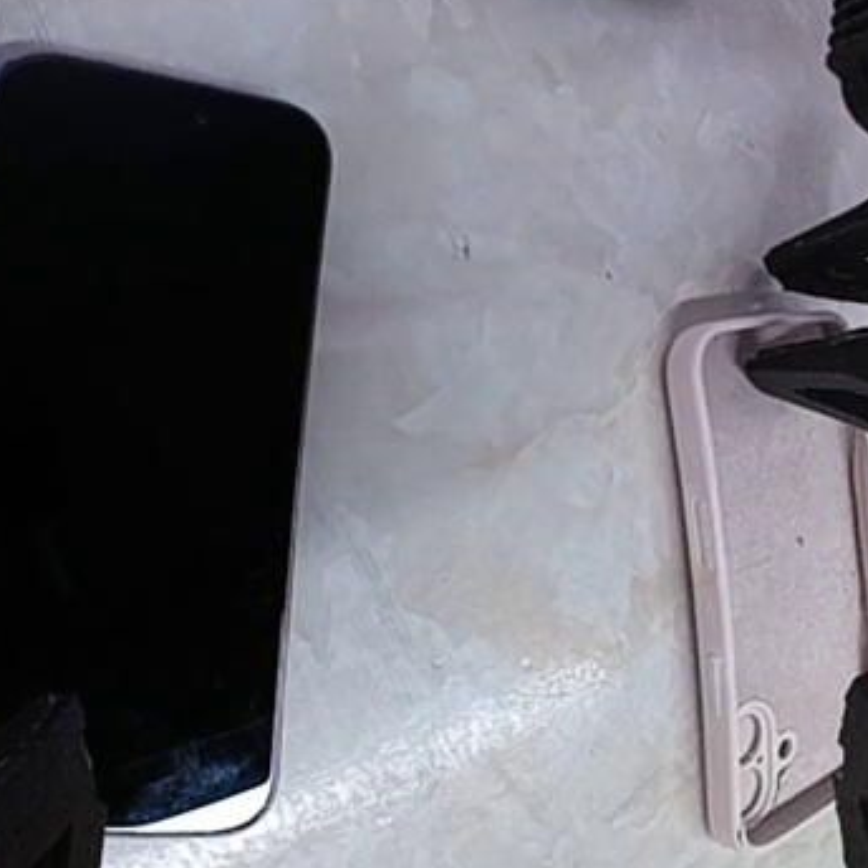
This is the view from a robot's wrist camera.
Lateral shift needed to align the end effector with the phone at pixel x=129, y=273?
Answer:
left: 6.0 cm
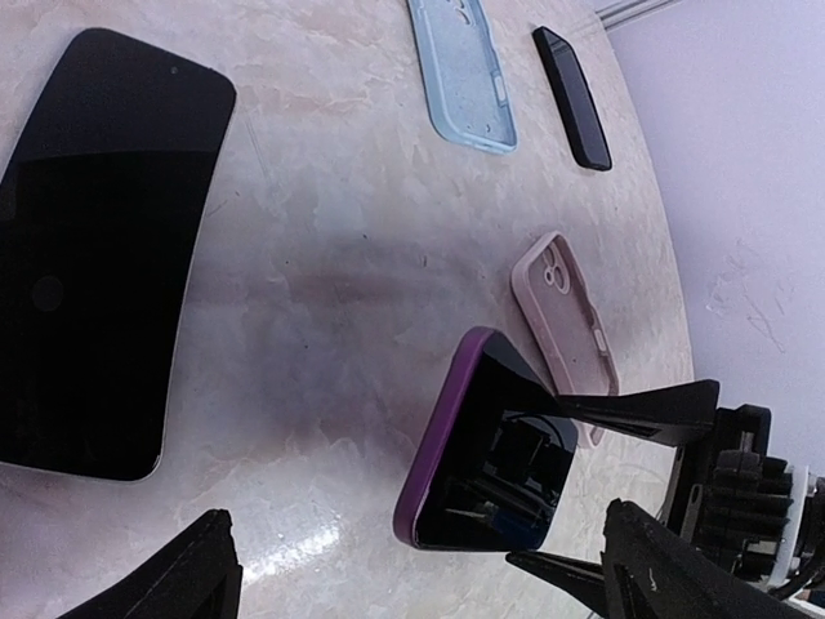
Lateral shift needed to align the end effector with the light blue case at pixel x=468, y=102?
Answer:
right: 3.5 cm
